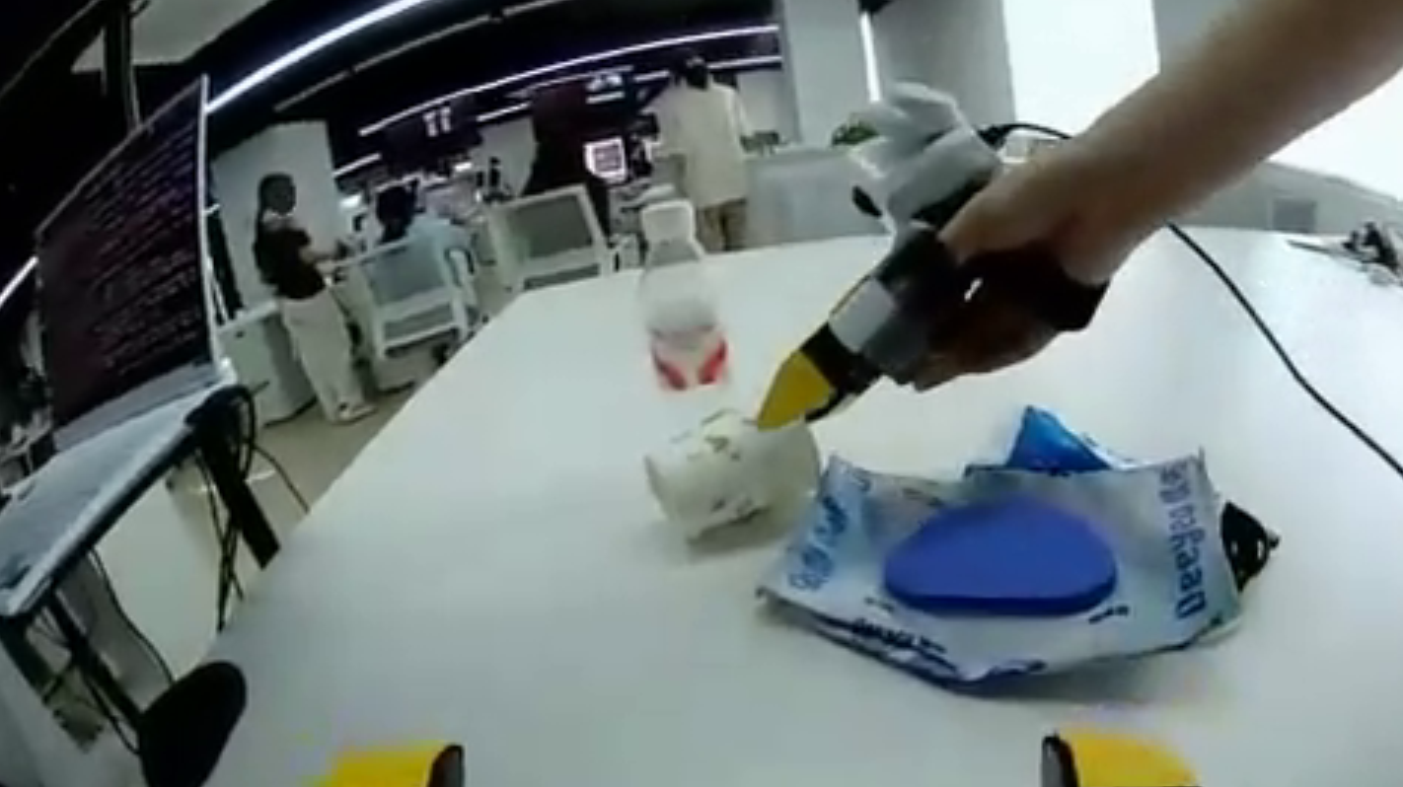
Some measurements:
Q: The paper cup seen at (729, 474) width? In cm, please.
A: Maybe 6.2cm.
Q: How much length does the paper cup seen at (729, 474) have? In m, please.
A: Around 0.093m, longest side.
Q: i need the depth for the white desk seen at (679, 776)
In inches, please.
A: Around 8.7in.
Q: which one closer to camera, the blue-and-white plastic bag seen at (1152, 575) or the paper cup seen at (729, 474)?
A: The blue-and-white plastic bag is closer.
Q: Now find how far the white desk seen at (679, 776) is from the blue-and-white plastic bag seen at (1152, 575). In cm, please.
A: Estimated: 21.1cm.
